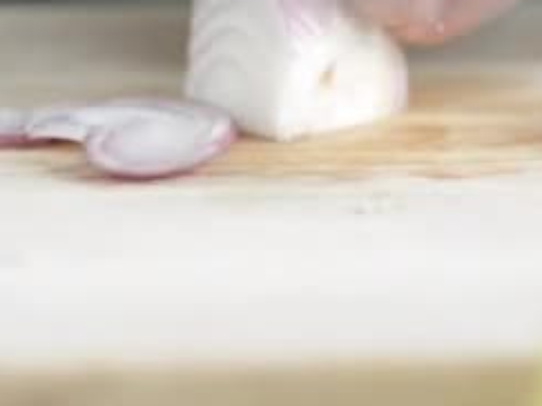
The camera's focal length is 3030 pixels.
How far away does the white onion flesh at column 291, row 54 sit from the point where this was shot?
Looks like 41 centimetres.
